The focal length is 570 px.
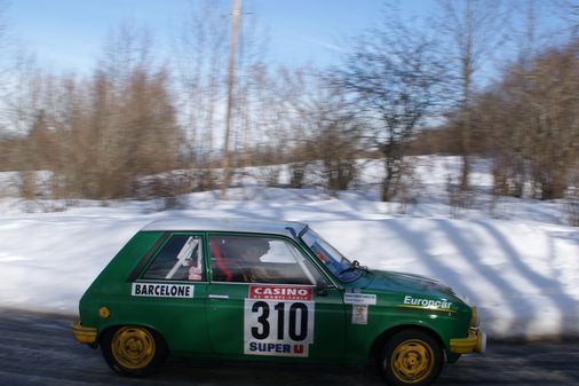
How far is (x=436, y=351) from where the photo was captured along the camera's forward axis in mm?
5320

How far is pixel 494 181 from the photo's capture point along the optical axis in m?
18.2

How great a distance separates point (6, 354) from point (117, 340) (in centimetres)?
169

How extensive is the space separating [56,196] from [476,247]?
17.9 metres

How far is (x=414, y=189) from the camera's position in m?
18.2

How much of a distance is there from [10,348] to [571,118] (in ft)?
57.3

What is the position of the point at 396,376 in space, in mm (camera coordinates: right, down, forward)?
(1023, 1749, 5330)

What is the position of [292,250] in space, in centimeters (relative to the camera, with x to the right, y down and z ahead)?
(3, 57, 565)

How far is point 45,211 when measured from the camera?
19996 millimetres

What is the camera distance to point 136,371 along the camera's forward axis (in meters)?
5.77

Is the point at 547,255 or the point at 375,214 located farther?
the point at 375,214

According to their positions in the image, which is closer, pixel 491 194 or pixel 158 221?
pixel 158 221

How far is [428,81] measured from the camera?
1808 centimetres

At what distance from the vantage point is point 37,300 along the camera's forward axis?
944 centimetres

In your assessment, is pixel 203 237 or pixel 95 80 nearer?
pixel 203 237

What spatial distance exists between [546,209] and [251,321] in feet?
43.8

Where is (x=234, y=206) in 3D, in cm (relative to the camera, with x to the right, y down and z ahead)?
(-163, 42, 1725)

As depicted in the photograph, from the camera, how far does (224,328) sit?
5.53m

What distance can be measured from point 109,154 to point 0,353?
18.3m

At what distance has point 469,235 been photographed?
11280 millimetres

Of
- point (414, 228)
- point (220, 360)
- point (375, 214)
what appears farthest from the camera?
point (375, 214)

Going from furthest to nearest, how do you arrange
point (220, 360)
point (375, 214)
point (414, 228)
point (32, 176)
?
1. point (32, 176)
2. point (375, 214)
3. point (414, 228)
4. point (220, 360)

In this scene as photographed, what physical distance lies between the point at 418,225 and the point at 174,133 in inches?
620
